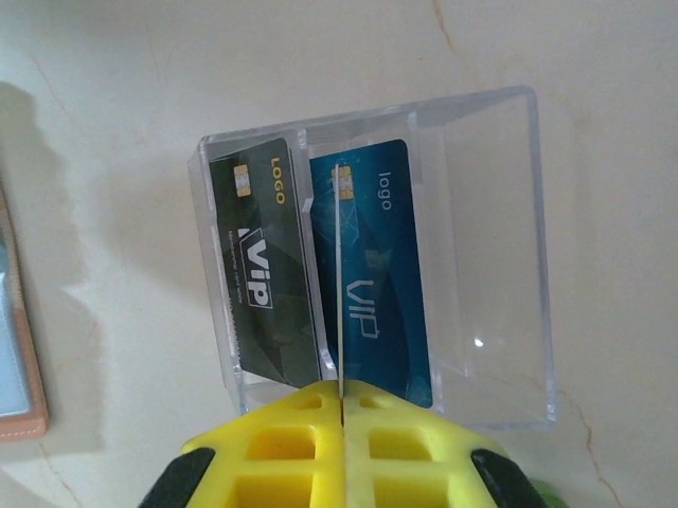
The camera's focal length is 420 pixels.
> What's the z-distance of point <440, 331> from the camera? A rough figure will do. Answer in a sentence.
It's about 19 cm away.
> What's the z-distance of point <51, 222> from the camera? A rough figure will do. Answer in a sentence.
It's about 18 cm away.
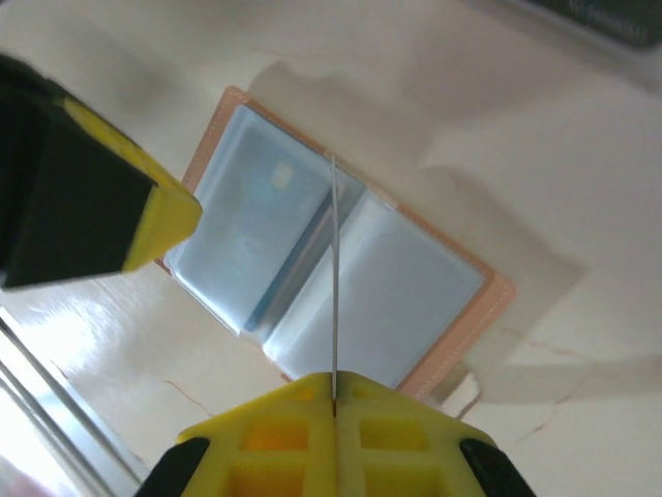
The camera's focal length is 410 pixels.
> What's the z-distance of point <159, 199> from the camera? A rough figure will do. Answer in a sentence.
It's about 14 cm away.
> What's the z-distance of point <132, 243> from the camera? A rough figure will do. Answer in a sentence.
It's about 14 cm away.
